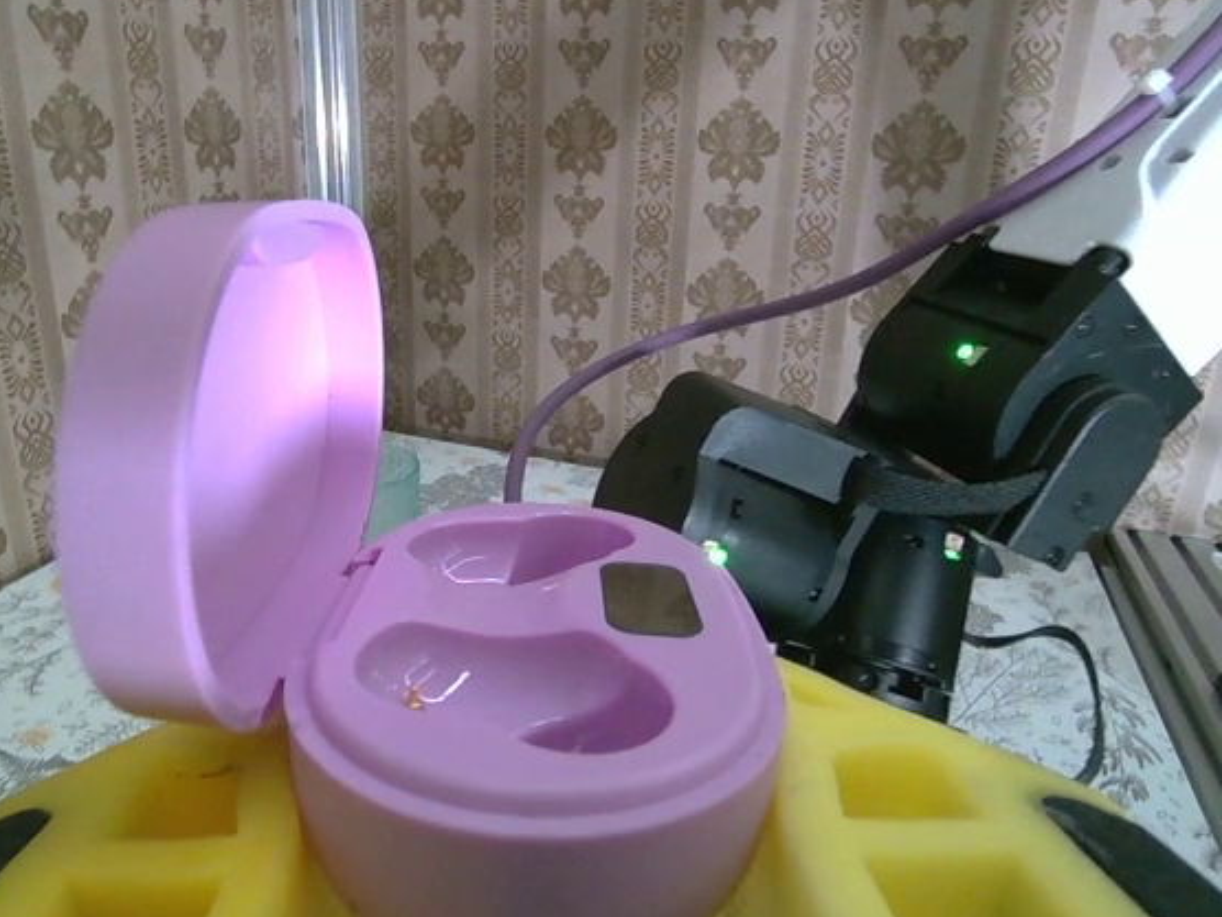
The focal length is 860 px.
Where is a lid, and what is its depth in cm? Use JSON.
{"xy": [223, 392], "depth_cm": 7.2}
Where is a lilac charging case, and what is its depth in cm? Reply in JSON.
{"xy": [530, 702], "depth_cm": 6.9}
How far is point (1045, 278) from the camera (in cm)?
25.1
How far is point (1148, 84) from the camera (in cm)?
26.1
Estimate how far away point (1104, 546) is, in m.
0.677
